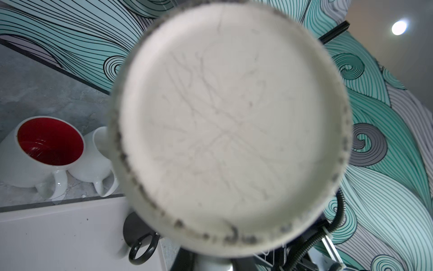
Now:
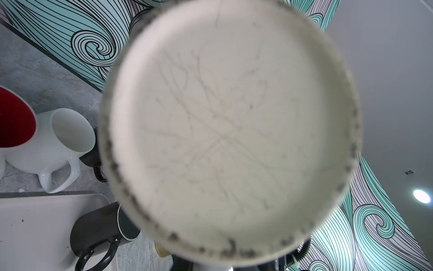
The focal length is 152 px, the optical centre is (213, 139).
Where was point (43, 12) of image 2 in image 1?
[80, 51]
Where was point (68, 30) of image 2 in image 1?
[99, 60]
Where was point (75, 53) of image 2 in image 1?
[108, 77]
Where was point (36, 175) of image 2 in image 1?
[92, 183]
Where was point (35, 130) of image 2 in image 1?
[83, 147]
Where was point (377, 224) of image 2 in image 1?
out of view
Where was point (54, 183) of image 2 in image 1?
[105, 188]
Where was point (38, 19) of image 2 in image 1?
[78, 58]
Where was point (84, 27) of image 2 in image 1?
[110, 54]
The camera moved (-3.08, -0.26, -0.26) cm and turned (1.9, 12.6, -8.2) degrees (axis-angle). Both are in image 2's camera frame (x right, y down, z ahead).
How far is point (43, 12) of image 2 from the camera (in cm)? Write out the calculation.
Match in image 1: (80, 51)
Lens distortion: small, but non-square pixels can throw off triangulation
Depth ≈ 33.8 cm
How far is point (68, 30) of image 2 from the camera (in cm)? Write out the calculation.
Match in image 1: (99, 60)
Lens distortion: small, but non-square pixels can throw off triangulation
Depth ≈ 38.1 cm
